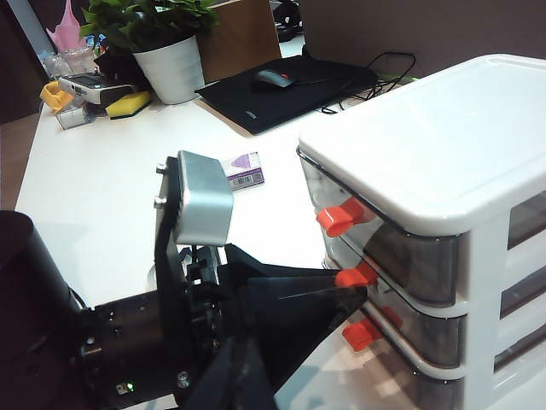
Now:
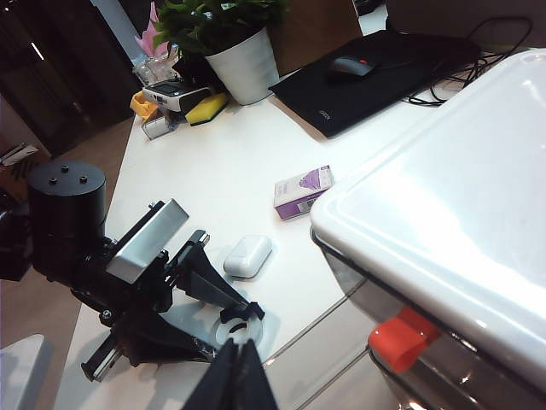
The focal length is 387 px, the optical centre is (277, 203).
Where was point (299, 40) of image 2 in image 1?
[225, 53]
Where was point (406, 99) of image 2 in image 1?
[319, 109]
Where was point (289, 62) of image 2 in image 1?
[215, 72]
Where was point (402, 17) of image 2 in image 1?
[316, 45]
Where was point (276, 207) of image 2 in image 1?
hidden
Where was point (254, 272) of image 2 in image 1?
hidden
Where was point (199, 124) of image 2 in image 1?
[120, 118]
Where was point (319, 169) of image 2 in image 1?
[249, 154]
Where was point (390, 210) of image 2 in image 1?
[327, 132]
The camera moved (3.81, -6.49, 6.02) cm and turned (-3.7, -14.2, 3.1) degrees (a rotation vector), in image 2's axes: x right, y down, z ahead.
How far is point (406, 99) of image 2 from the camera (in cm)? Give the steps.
Same point in image 1: (319, 109)
Lens distortion: small
Corrected for the turn = (319, 109) rotated by (3.7, 14.2, -3.1) degrees = (416, 70)
Disparity in y = 70 - 99 = -29 px
Pixels from centre = 70 - 203 = -133 px
Depth = (focal length × move down - pixels from centre × move ahead) / disparity = (387 × (-6.49) - (-133) × 6.02) / (-29) = (-2511.63 - (-800.66)) / (-29) = -1710.97 / (-29) = 59.0 cm
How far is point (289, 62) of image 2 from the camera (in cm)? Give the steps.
Same point in image 1: (215, 72)
Lens distortion: small
Corrected for the turn = (215, 72) rotated by (3.7, 14.2, -3.1) degrees = (303, 46)
Disparity in y = 46 - 62 = -16 px
Pixels from centre = 46 - 203 = -157 px
Depth = (focal length × move down - pixels from centre × move ahead) / disparity = (387 × (-6.49) - (-157) × 6.02) / (-16) = (-2511.63 - (-945.14)) / (-16) = -1566.49 / (-16) = 97.9 cm
